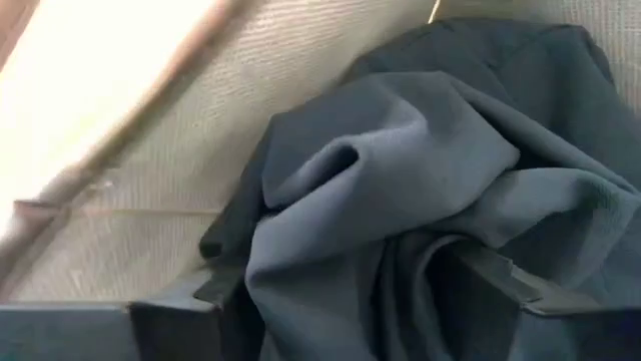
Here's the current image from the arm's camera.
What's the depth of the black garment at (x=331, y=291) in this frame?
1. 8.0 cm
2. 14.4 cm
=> 1
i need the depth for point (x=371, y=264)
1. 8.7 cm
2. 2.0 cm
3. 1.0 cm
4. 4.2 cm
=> 1
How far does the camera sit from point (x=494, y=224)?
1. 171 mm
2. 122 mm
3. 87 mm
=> 3
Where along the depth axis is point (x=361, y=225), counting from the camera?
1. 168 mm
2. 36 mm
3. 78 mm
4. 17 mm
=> 3
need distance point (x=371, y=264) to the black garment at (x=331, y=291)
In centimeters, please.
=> 1.4 cm
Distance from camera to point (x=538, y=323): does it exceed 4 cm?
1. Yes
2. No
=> 1
